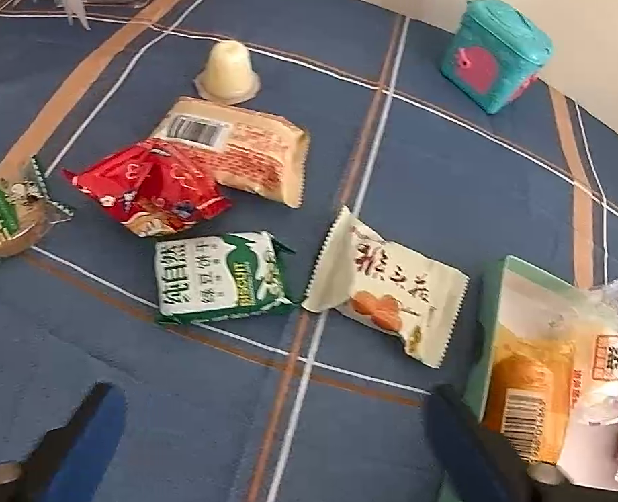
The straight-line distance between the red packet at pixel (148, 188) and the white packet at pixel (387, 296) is 137 mm.
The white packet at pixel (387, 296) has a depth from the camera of 223 mm.
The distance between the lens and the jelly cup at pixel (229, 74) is 271 mm.
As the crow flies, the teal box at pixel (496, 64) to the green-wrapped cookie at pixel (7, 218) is 387 mm.
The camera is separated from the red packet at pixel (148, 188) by 192 mm.
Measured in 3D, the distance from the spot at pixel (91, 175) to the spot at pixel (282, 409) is 153 mm.
